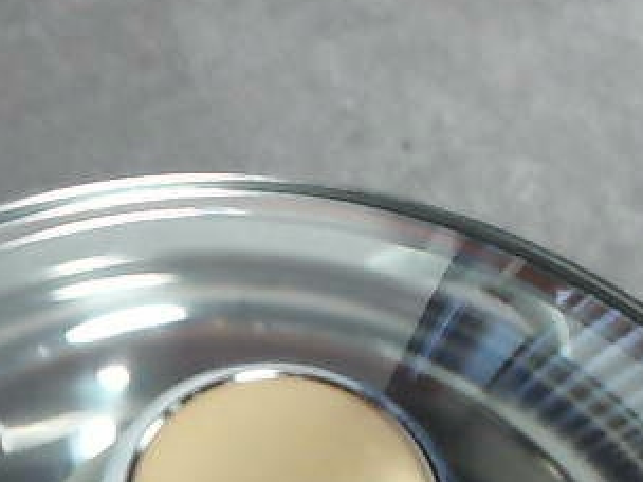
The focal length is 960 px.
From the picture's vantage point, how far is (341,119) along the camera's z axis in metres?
0.558

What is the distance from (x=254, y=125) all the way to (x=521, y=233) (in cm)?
16.0

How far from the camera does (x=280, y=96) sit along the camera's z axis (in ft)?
1.872

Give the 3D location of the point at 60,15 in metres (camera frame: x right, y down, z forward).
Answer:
(-0.163, -0.140, 0.609)

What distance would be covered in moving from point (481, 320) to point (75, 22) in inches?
18.42

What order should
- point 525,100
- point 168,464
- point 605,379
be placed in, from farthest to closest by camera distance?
1. point 525,100
2. point 605,379
3. point 168,464

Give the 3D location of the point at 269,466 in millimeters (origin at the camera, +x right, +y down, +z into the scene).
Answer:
(-6, 27, 112)

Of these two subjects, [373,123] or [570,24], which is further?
[570,24]

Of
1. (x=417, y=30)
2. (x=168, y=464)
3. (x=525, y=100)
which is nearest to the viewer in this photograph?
(x=168, y=464)

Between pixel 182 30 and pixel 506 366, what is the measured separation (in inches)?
18.00

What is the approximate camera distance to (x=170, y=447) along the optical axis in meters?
0.112

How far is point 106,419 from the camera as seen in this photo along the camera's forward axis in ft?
0.634

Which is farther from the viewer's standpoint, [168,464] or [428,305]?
[428,305]

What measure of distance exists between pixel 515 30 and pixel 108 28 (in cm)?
26.1

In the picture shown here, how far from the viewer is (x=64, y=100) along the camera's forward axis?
546mm

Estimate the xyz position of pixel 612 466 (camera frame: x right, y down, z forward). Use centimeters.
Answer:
(5.6, 4.4, 18.6)

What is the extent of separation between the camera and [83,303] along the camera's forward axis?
0.201 m

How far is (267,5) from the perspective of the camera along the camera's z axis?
0.642 meters

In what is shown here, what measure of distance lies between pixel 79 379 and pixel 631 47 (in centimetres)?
53.5

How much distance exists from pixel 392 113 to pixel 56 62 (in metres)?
0.200

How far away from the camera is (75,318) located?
199mm

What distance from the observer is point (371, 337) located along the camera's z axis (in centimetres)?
20.6

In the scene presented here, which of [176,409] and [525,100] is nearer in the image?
[176,409]
